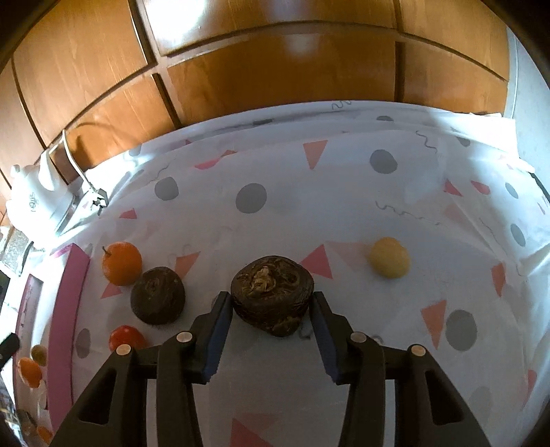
Prompt: depth of the red fruit at pixel (125, 337)
Use meters. Roughly is fine. Return JSON.
Response: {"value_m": 0.11}

Prompt: How far does the camera sit from the yellow fruit at pixel (390, 258)? Use meters. Roughly is fine. Return JSON.
Response: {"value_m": 0.12}

Prompt: Which is further into the scene, the dark brown wrinkled fruit at pixel (272, 296) or the spot at pixel (228, 145)? Return JSON.
Response: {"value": "spot at pixel (228, 145)"}

